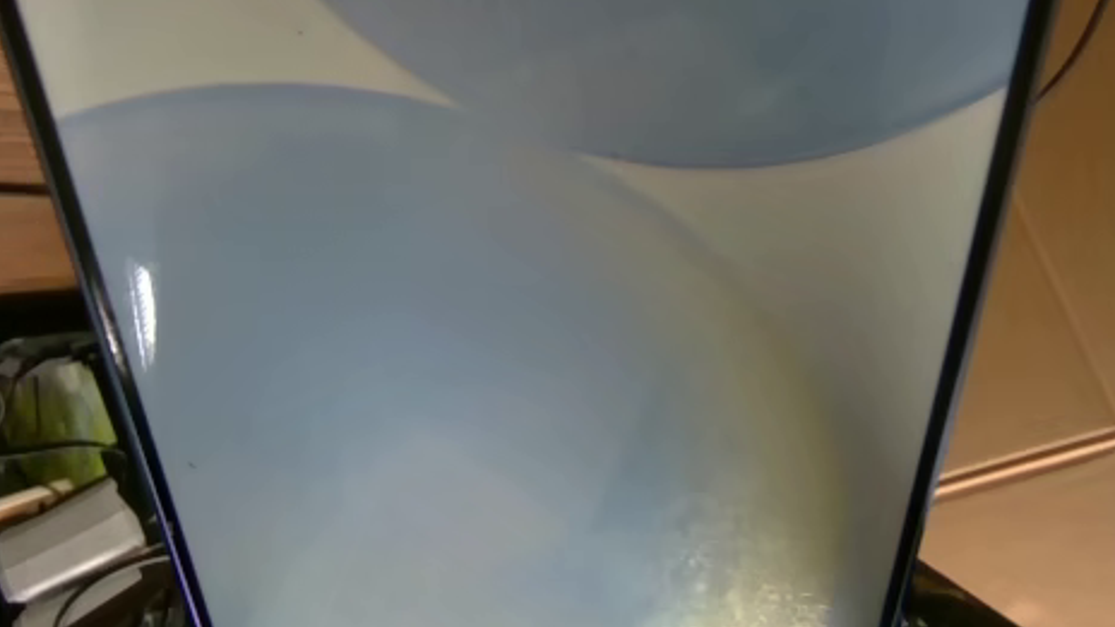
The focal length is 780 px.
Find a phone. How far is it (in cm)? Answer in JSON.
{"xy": [529, 154], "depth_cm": 6.1}
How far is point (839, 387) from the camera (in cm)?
7.1
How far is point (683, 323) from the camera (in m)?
0.068
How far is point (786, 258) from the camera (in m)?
0.065
